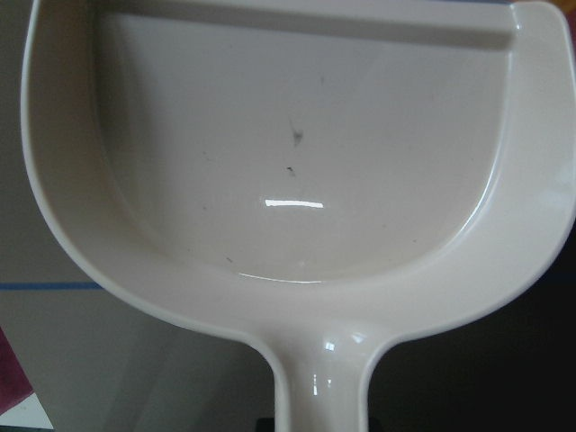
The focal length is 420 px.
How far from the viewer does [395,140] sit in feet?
0.691

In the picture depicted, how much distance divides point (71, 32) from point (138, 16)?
1.20 inches

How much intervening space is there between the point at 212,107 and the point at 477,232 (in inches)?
5.60

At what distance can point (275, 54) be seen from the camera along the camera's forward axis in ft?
0.659

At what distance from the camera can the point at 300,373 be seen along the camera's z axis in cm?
14.1

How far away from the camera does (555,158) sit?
188 mm

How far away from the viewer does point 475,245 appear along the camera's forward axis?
0.653 feet

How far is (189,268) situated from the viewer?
187mm

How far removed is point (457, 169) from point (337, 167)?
0.062m

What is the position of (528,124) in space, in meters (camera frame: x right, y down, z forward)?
(0.117, -0.046, 0.203)

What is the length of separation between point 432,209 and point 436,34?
8.5cm

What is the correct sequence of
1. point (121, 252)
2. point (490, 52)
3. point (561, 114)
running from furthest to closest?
point (490, 52)
point (561, 114)
point (121, 252)

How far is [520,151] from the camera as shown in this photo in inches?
8.01

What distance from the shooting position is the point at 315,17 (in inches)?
7.75

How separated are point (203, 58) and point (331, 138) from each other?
72 millimetres

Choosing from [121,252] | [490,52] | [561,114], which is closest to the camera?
[121,252]

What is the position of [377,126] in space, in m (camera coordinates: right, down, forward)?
(0.045, -0.046, 0.209)

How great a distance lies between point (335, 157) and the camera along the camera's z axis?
0.682 feet

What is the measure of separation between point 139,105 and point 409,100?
0.132m

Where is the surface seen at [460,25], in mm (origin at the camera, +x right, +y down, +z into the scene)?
(83, -94, 203)

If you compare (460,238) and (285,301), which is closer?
(285,301)

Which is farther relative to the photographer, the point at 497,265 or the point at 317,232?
the point at 317,232

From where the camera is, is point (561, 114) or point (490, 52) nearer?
point (561, 114)
